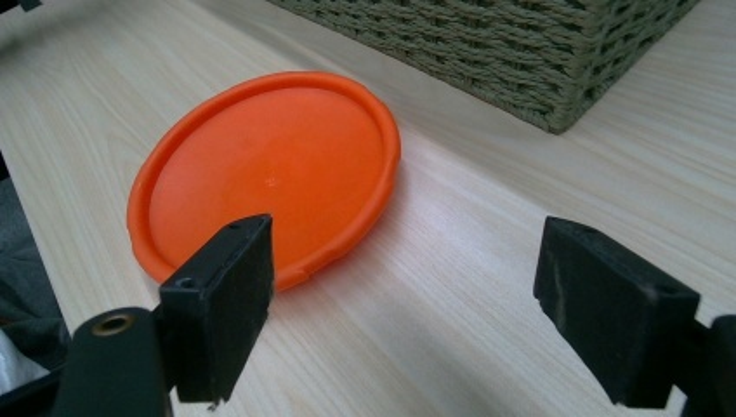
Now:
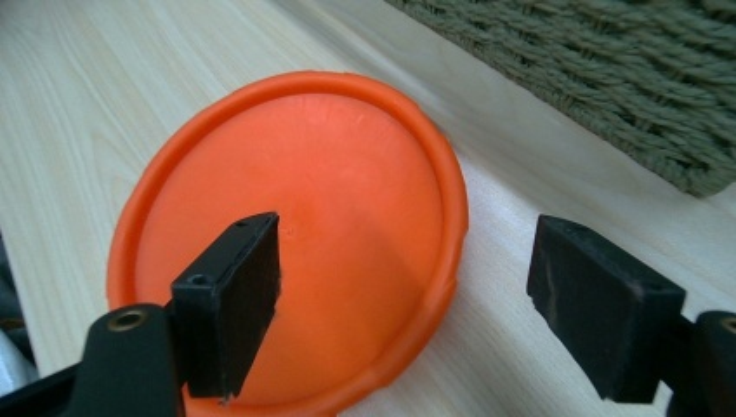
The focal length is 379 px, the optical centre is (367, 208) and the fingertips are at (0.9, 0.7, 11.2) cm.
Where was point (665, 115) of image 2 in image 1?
[522, 76]
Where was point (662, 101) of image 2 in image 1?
[518, 67]
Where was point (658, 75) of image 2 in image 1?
[511, 49]
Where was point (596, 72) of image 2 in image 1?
[478, 55]
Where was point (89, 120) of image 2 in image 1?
[104, 126]
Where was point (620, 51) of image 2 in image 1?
[488, 37]
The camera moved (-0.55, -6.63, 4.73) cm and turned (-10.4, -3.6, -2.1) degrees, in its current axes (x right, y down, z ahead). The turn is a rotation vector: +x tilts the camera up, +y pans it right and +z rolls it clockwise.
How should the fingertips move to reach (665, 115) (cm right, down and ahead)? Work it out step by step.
Match in image 1: (522, 76)
Lens distortion: small
With the camera's turn undone = (522, 76) rotated by (10.4, 3.6, 2.1) degrees = (572, -6)
Disparity in y = -6 - 115 = -121 px
Pixels from centre = -6 - 208 = -214 px
Depth = (focal length * move down - pixels from centre * move ahead) / disparity = (379 * (-6.63) - (-214) * 4.73) / (-121) = (-2512.77 - (-1012.22)) / (-121) = -1500.55 / (-121) = 12.4 cm
Right of the camera ~ 9.9 cm
Down from the camera ~ -3.1 cm
From the fingertips = (right, down, depth) - fingertips = (9.9, -3.1, 12.4) - (0.9, 0.7, 11.2) = (9.0, -3.8, 1.2) cm
Would closing now pinch that exact spot? no
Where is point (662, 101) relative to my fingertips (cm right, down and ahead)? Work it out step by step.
Match in image 1: (518, 67)
Lens distortion: small
With the camera's turn undone = (518, 67) rotated by (10.4, 3.6, 2.1) degrees = (569, -17)
Disparity in y = -17 - 101 = -118 px
Pixels from centre = -17 - 208 = -225 px
Depth = (focal length * move down - pixels from centre * move ahead) / disparity = (379 * (-6.63) - (-225) * 4.73) / (-118) = (-2512.77 - (-1064.25)) / (-118) = -1448.52 / (-118) = 12.3 cm
Right of the camera = (x - centre x) * depth / focal length = (662 - 367) * 12.3 / 379 = 9.6 cm
Down from the camera = (y - centre y) * depth / focal length = (101 - 208) * 12.3 / 379 = -3.5 cm
From the fingertips = (right, down, depth) - fingertips = (9.6, -3.5, 12.3) - (0.9, 0.7, 11.2) = (8.7, -4.2, 1.1) cm
Would closing now pinch that exact spot? no
